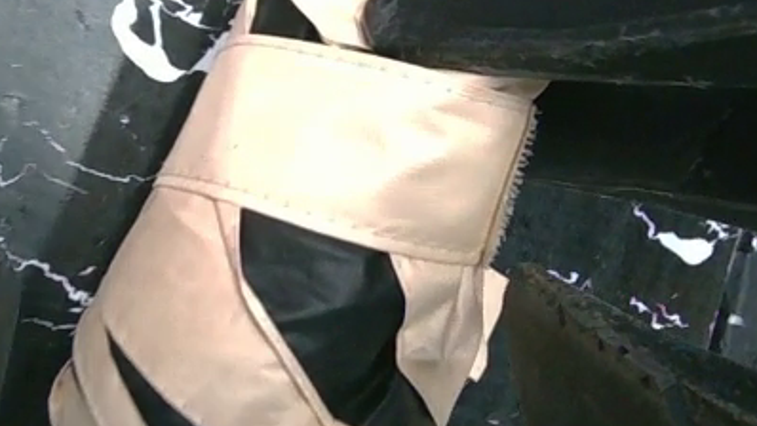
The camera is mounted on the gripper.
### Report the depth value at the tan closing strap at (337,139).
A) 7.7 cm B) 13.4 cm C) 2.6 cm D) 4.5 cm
B) 13.4 cm

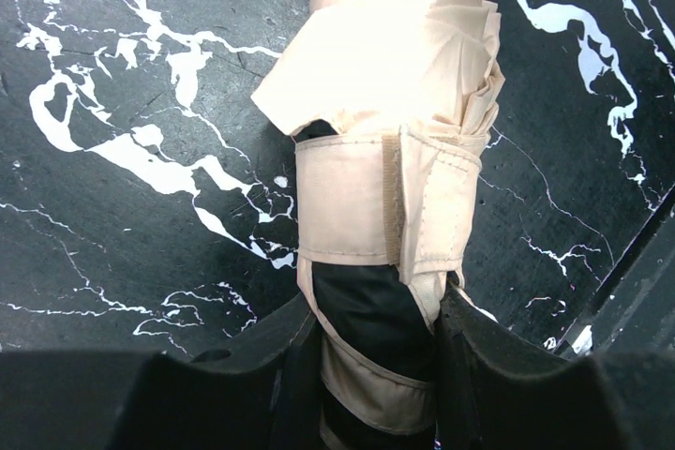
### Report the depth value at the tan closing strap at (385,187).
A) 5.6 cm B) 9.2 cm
B) 9.2 cm

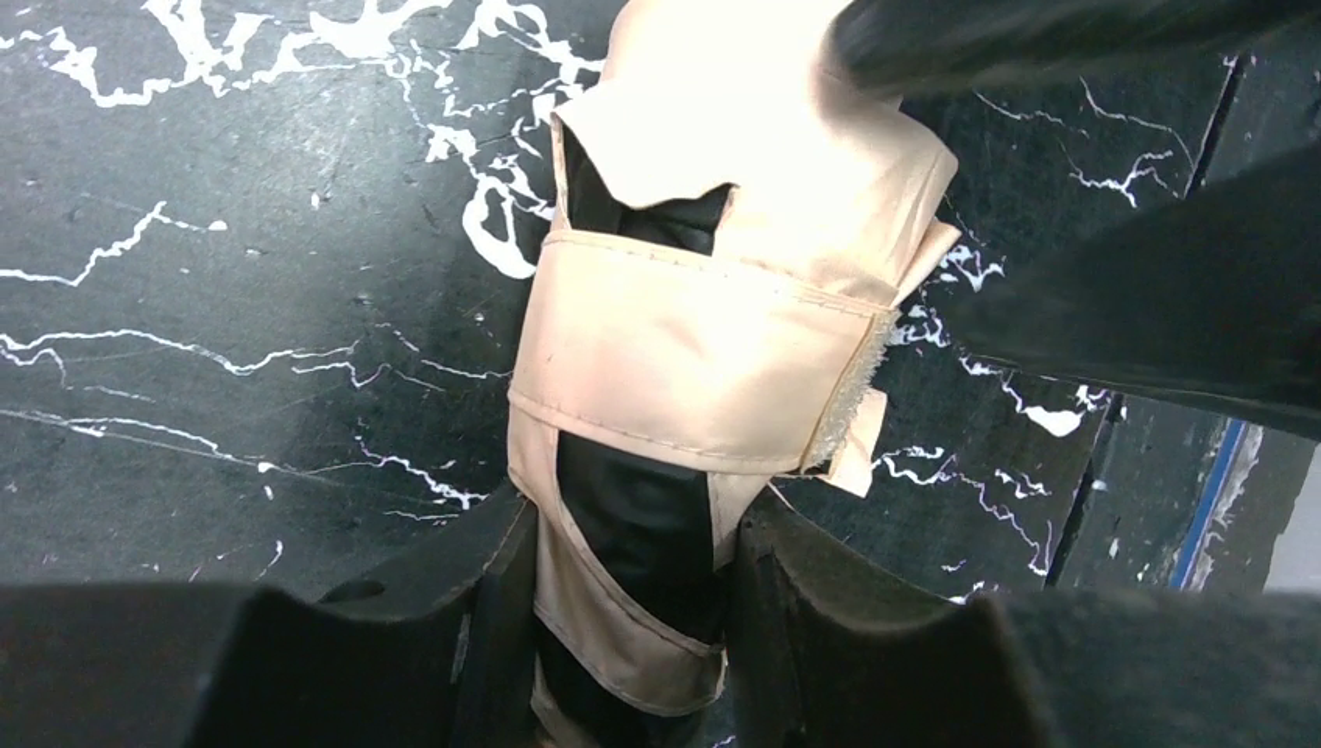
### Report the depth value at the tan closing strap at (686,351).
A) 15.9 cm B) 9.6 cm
B) 9.6 cm

